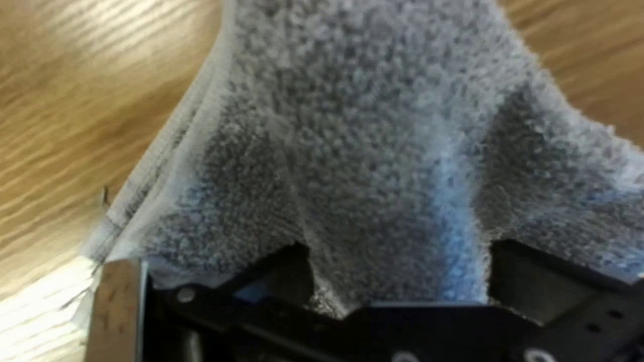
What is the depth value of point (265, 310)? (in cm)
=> 9.3
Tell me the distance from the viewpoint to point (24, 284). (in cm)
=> 16.6
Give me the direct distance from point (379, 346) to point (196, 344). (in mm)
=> 43
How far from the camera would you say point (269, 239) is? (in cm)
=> 12.9
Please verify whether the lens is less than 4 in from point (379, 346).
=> yep
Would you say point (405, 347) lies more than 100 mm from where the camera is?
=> nope
